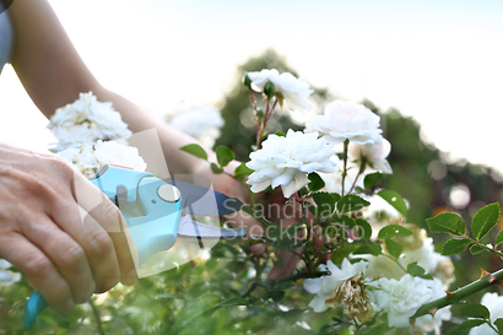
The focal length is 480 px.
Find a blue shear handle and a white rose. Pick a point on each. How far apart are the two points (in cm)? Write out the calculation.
Blue shear handle: pixel (138, 219), depth ≈ 35.7 cm
White rose: pixel (288, 161), depth ≈ 34.5 cm
Difference across the image ≈ 11.9 cm
Depth difference = 35.7 − 34.5 = 1.2 cm
Total distance = √(difference across the image² + depth difference²) = √(11.9² + 1.2²) = 12.0 cm
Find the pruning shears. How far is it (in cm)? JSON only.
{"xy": [156, 215], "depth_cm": 36.3}
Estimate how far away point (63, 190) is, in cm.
31.2
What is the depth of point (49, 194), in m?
0.307
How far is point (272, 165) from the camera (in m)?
0.350
